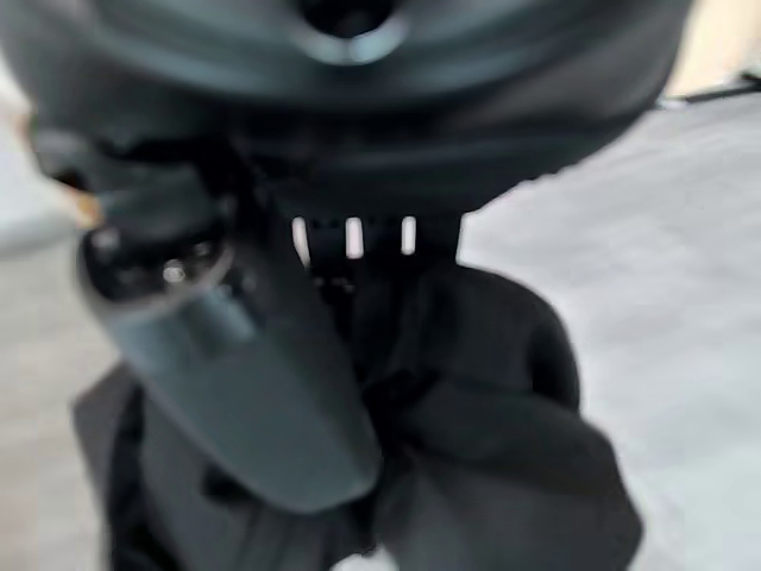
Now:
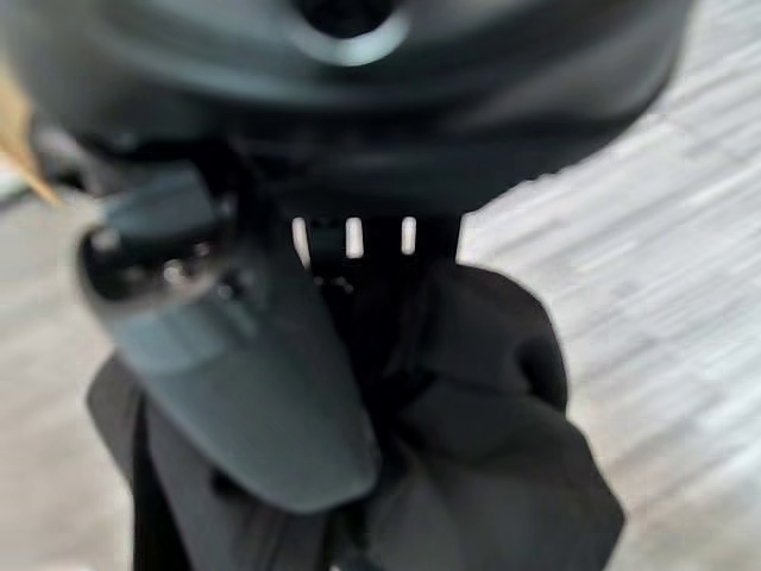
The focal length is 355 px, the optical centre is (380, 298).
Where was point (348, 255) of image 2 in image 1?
moved
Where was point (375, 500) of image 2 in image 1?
moved
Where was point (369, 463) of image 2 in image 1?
on the gripper
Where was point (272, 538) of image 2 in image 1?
moved
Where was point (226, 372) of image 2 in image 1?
on the gripper
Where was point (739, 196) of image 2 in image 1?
out of view
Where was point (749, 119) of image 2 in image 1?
out of view
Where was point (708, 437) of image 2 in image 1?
out of view
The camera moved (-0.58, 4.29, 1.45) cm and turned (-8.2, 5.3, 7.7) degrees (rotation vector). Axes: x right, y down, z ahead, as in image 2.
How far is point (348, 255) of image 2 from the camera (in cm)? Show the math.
Match in image 1: it moved, so can't triangulate
Depth by eye ≈ 10.7 cm
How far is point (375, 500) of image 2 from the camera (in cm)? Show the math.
Match in image 1: it moved, so can't triangulate
Depth by eye ≈ 8.5 cm
